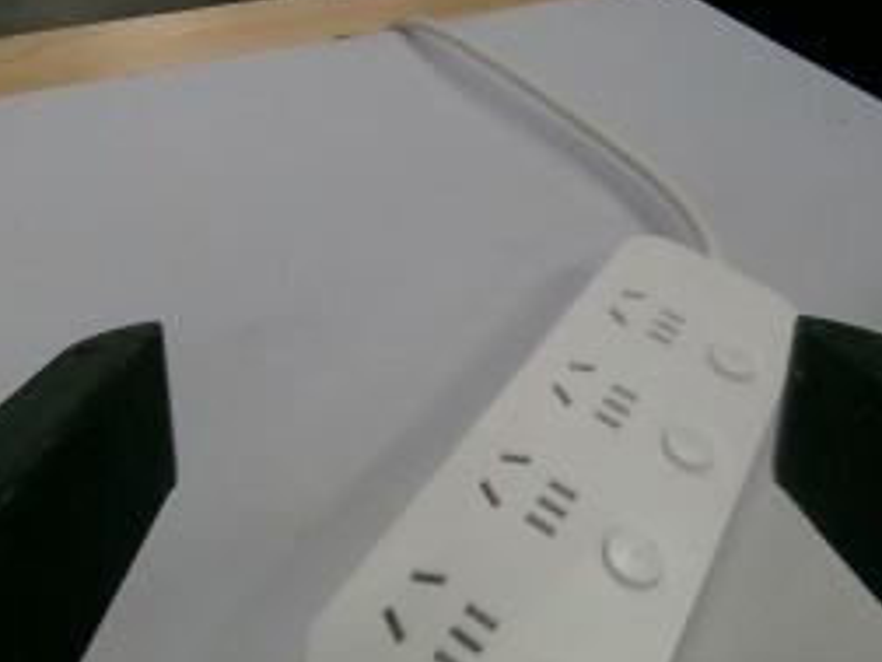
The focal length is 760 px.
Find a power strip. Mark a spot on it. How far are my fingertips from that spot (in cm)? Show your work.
Where the fingertips would meet: pixel (457, 366), depth ≈ 11.4 cm
Power strip: pixel (502, 621), depth ≈ 16.4 cm
Ahead = object depth − fingertip depth = 16.4 − 11.4 = 5.0 cm
Right of the fingertips ≈ 1.4 cm
Down from the fingertips ≈ 5.9 cm
Total distance = √(ahead² + right² + down²) = √(5.0² + 1.4² + 5.9²) = 7.9 cm
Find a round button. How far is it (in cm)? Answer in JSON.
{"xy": [631, 551], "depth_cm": 18.0}
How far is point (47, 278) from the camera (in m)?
0.260
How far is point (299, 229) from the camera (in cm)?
29.6
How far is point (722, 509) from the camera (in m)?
0.194
